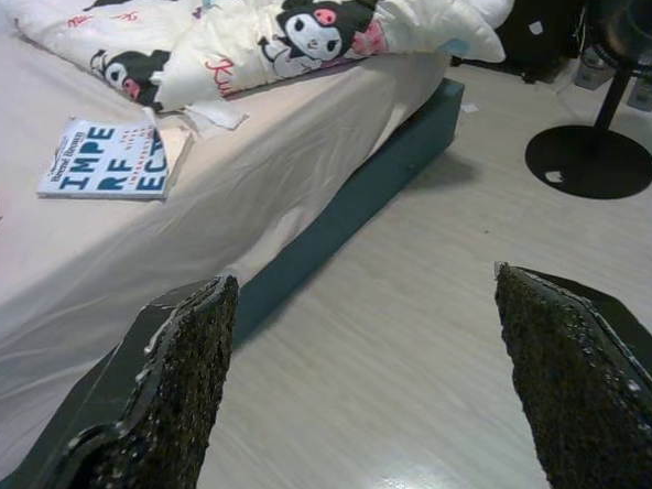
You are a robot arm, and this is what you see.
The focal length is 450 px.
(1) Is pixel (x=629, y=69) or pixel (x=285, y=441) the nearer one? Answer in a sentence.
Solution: Between pixel (x=629, y=69) and pixel (x=285, y=441), the one more in the foreground is pixel (x=285, y=441).
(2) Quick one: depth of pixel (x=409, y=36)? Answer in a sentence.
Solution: The distance from the camera to pixel (x=409, y=36) comes out to 83.0 centimeters.
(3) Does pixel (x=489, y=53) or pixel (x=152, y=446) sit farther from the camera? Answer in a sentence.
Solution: Between pixel (x=152, y=446) and pixel (x=489, y=53), the one that lies farther from the camera is pixel (x=489, y=53).
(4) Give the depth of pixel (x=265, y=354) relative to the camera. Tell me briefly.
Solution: Measured from the camera, pixel (x=265, y=354) is 90.7 centimeters away.
